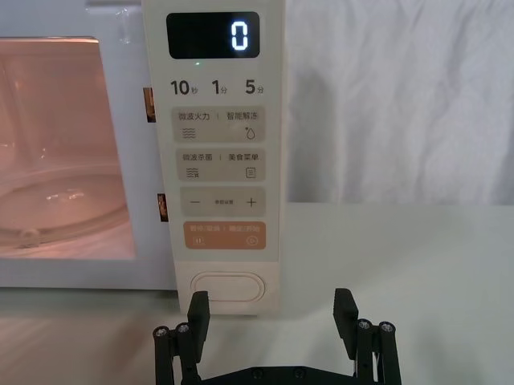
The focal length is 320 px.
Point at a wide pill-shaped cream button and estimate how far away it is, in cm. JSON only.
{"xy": [229, 287], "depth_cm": 24.6}
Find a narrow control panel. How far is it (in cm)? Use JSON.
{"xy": [215, 144], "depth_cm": 20.3}
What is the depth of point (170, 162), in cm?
20.8
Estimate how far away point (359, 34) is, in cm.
48.2
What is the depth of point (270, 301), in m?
0.252
